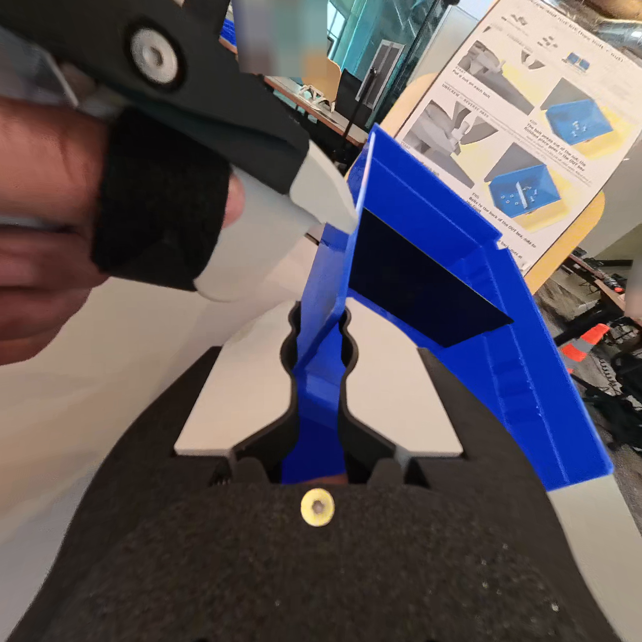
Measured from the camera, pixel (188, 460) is 60 millimeters away.
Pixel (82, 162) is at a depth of 52 millimeters.
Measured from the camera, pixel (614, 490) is 462 millimeters away.
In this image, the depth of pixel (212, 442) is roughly 64 millimeters.
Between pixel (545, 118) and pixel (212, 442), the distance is 575 millimeters.
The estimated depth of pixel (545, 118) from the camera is 388 millimeters.
